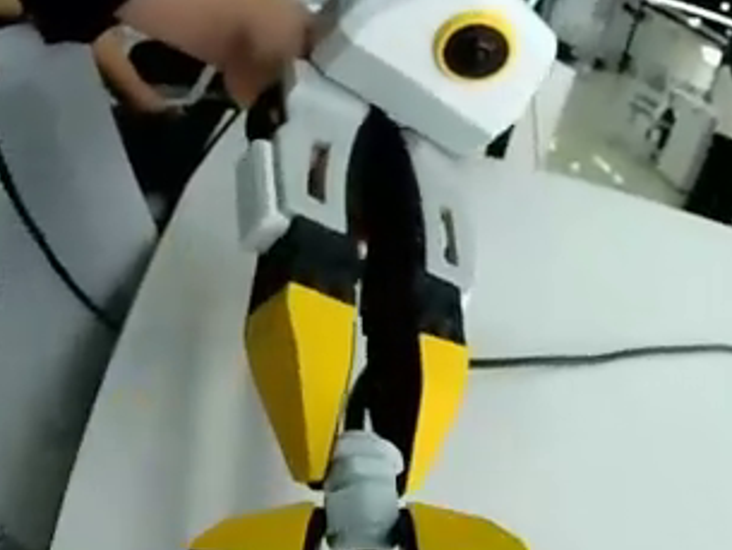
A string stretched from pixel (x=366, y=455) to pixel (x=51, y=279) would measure 20.6 centimeters.
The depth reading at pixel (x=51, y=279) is 23.4 centimeters.
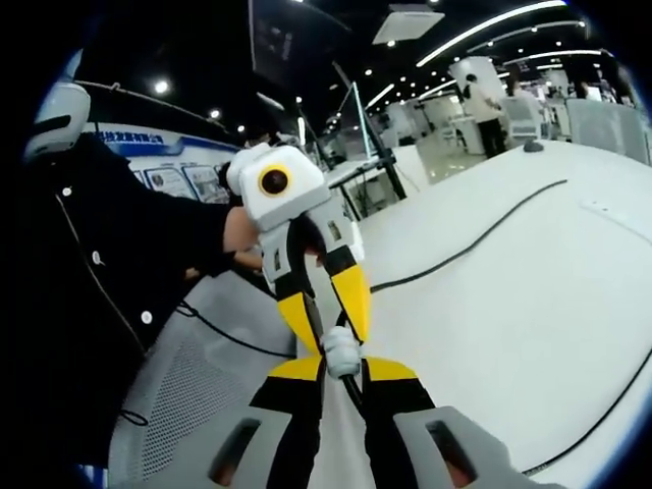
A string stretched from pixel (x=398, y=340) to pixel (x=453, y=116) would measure 576.0 centimeters.
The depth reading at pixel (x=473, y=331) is 18.5 centimeters.
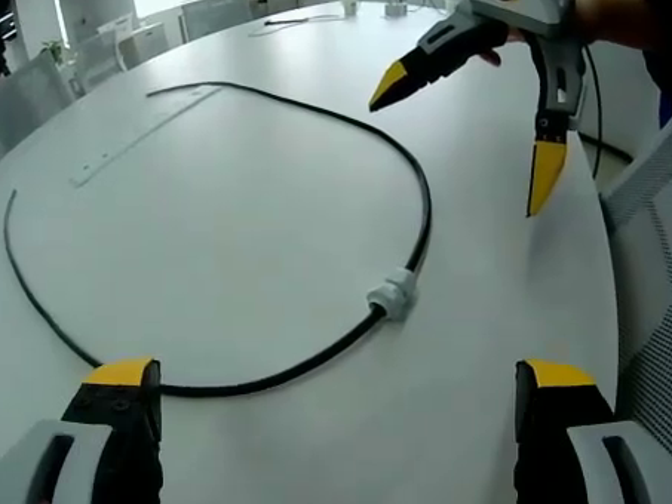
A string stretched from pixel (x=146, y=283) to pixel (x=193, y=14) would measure 250.7 centimeters.
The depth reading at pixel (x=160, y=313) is 19.2 centimeters.
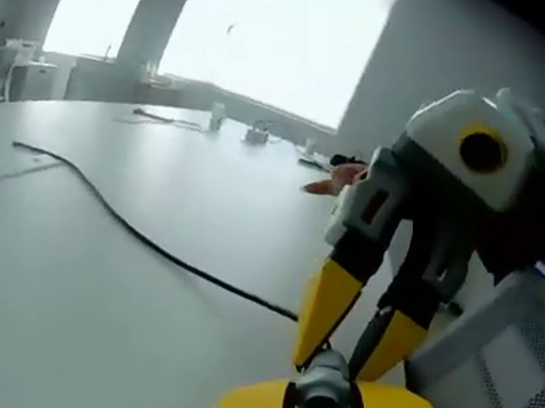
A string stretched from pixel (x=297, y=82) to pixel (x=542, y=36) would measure 223.8 centimeters.
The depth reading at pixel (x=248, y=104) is 257.5 centimeters.
